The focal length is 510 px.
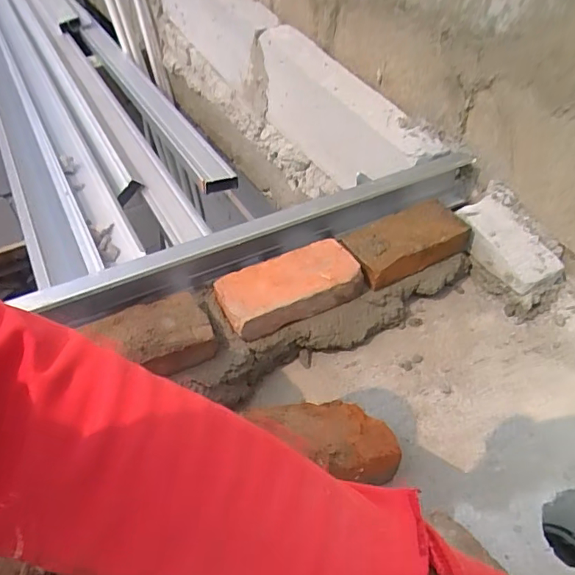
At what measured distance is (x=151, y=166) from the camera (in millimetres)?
1148

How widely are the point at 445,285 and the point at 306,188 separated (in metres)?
0.475

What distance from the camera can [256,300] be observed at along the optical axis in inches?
24.67

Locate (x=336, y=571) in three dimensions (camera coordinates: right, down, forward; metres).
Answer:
(0.018, 0.102, 0.183)

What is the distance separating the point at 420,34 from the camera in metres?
0.807

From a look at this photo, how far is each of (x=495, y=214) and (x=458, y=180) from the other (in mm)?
134

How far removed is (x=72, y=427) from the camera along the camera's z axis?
0.600 ft

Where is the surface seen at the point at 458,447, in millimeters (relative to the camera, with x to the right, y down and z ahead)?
(192, 179, 572)

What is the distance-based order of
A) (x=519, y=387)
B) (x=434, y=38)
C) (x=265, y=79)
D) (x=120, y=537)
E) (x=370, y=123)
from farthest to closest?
(x=265, y=79), (x=370, y=123), (x=434, y=38), (x=519, y=387), (x=120, y=537)

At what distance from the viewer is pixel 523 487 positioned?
534mm

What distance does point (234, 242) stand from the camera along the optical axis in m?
0.656

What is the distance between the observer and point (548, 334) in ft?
2.223

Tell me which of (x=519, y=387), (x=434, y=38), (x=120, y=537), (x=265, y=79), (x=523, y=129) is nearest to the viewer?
(x=120, y=537)

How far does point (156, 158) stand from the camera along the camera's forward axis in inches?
46.82

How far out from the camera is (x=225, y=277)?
2.159 ft

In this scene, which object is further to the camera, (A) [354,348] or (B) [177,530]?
(A) [354,348]

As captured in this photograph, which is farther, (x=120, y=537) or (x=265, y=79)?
(x=265, y=79)

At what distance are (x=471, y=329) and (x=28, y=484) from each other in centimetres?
61.1

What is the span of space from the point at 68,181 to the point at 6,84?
1.960 feet

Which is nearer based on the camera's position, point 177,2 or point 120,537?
point 120,537

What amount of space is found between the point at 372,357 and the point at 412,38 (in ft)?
1.722

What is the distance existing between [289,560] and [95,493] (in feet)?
0.243

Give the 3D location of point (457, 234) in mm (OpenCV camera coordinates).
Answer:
(238, -73, 712)
